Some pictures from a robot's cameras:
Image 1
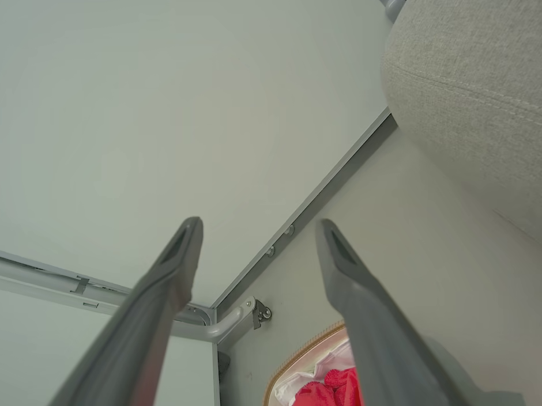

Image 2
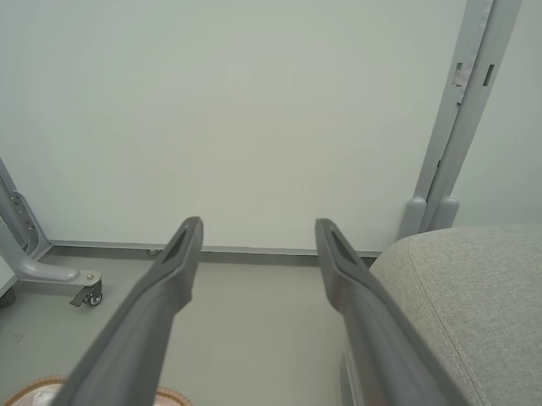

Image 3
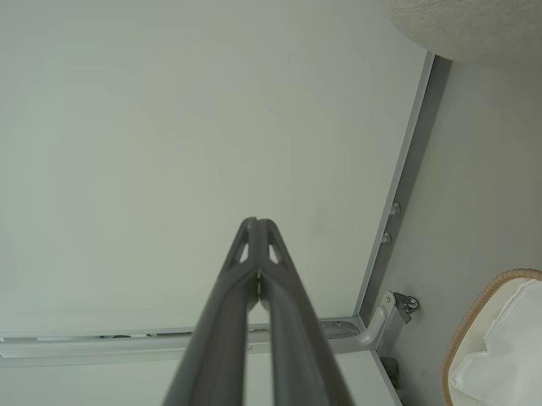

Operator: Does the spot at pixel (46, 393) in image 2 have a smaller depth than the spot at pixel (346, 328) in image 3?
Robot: Yes
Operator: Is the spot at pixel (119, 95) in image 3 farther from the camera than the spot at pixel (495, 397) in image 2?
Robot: Yes
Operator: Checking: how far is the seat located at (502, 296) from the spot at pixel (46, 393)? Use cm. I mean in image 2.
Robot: Around 58.1 centimetres
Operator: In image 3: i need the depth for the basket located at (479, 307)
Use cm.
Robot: Around 41.2 centimetres
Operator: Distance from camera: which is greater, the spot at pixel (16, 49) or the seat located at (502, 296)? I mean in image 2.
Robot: The spot at pixel (16, 49)
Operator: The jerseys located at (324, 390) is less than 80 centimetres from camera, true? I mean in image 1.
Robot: Yes
